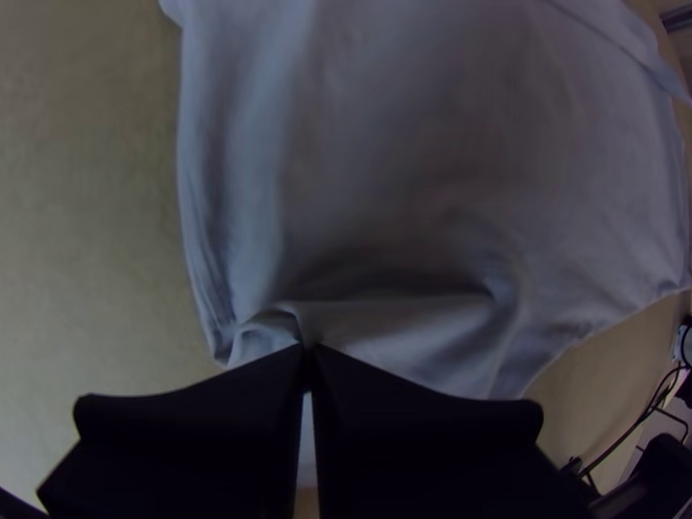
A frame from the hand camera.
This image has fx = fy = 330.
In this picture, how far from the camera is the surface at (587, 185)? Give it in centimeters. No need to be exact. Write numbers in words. eighteen centimetres
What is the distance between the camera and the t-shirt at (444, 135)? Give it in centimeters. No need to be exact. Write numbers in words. fifteen centimetres
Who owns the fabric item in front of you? I can't tell who owns it from this photo.
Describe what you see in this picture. A greyish-blue piece of fabric, possibly a garment, lies on a tan surface with my dark gripper fingers over its lower edge, and some black cables are visible at the lower right.
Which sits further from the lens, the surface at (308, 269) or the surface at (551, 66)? the surface at (551, 66)
